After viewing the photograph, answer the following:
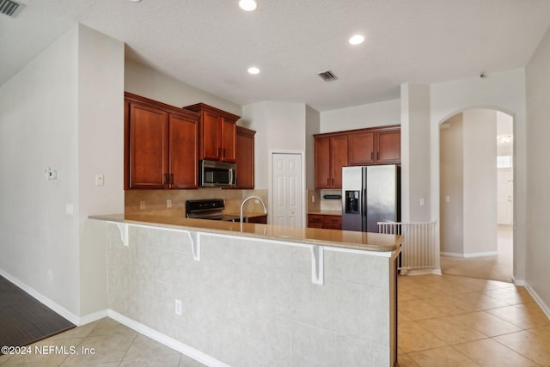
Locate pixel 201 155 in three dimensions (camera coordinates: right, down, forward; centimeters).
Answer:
(-108, -42, 402)

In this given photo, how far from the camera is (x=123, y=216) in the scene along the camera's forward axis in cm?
271

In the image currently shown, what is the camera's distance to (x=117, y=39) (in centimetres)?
287

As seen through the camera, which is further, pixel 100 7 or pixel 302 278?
pixel 100 7

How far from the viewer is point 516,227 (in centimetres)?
369

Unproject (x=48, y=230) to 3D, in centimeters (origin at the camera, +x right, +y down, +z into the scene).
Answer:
(-243, 51, 294)

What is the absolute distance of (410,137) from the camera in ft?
13.8

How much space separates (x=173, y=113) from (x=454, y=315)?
156 inches

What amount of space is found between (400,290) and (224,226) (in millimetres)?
2685

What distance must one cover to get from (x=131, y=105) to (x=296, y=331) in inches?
114

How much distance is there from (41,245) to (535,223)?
5630mm

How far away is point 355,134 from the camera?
5172mm

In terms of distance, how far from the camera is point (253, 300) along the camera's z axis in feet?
5.83

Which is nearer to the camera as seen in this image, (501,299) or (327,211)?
(501,299)

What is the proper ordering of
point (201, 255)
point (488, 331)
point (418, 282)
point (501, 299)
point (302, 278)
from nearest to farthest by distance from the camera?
point (302, 278)
point (201, 255)
point (488, 331)
point (501, 299)
point (418, 282)

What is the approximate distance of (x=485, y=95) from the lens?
12.7 feet

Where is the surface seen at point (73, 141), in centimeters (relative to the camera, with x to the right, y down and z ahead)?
(-192, -40, 261)

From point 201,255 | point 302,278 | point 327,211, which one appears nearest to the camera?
point 302,278

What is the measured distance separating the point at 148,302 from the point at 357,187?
11.5 ft

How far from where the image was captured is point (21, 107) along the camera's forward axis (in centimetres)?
350

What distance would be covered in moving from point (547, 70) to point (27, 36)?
535 cm

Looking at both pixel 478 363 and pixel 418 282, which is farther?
pixel 418 282

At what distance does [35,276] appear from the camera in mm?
3193
